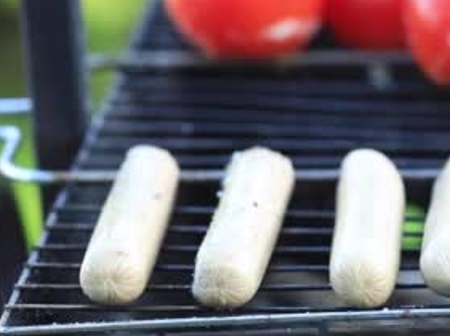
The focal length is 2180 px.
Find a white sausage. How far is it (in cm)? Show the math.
Location: (242, 229)
Opposite edges: (215, 306), (271, 151)
Size in the image = √((271 − 215)² + (306 − 151)²) = 165 px
True size ≈ 6.3 cm
Distance = focal length × true size ÷ size in the image = 2180 × 6.3 ÷ 165 = 83.2 cm
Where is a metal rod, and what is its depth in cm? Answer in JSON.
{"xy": [420, 312], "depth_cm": 81.3}
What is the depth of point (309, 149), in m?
0.974
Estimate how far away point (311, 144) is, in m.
0.971
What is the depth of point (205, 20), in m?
1.030
